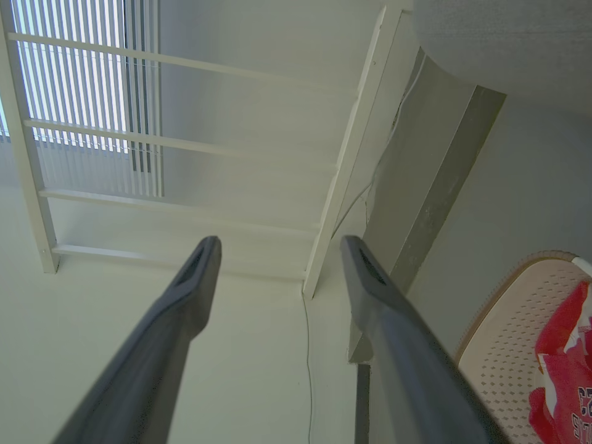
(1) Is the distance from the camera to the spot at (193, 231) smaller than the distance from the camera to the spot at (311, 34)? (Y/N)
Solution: N
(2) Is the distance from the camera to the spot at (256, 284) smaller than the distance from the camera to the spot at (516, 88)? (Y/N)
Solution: N
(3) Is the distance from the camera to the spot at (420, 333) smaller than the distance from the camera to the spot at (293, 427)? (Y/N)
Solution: Y
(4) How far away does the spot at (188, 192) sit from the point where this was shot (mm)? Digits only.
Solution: 1069
